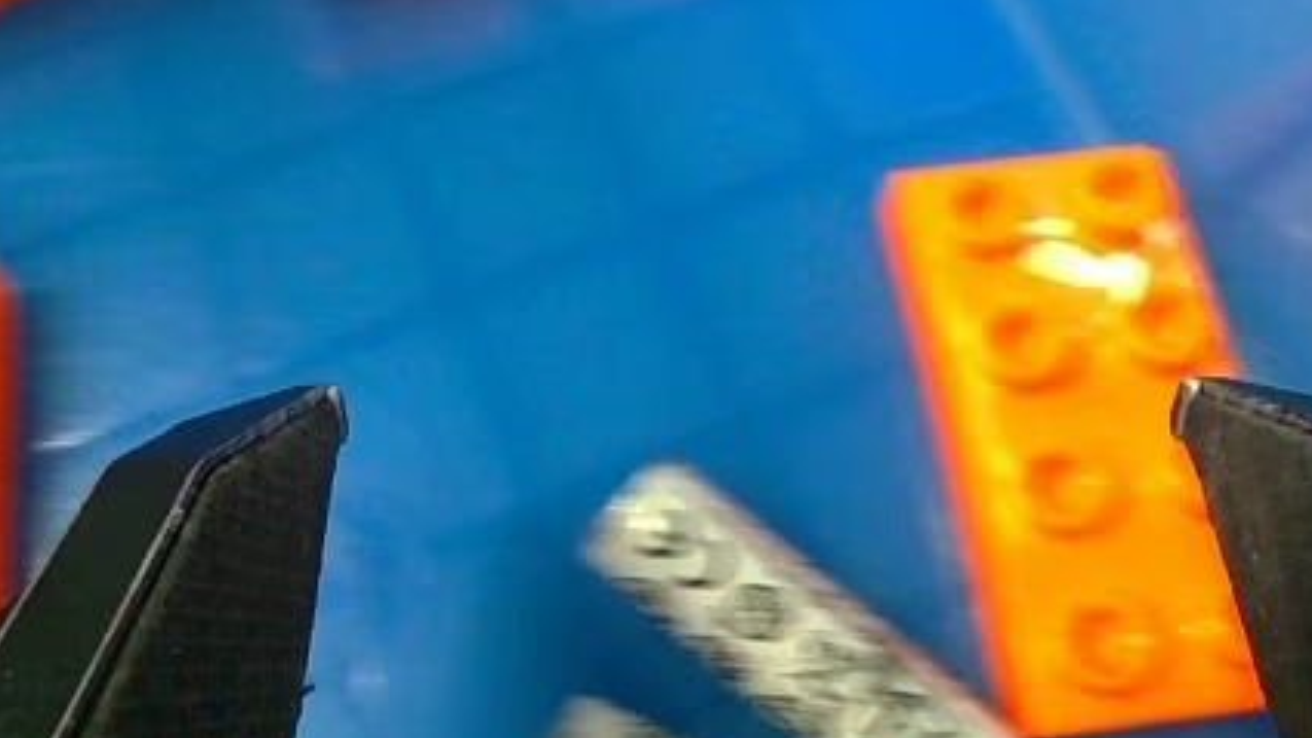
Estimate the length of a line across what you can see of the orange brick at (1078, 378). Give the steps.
Actual span ≈ 5.9 cm
Edge pixels: (1023, 159), (1165, 722)
Apparent span = √((1165 - 1023)² + (722 - 159)²) = 581 px
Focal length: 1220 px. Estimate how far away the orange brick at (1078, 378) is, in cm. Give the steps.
Distance = focal length · actual span / apparent span = 1220 · 5.9 / 581 = 12.4 cm
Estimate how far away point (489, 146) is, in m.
0.142
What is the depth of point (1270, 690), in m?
0.090
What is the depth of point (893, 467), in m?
0.124
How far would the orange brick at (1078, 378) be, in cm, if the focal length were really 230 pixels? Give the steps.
Distance = focal length · actual span / apparent span = 230 · 5.9 / 581 = 2.3 cm
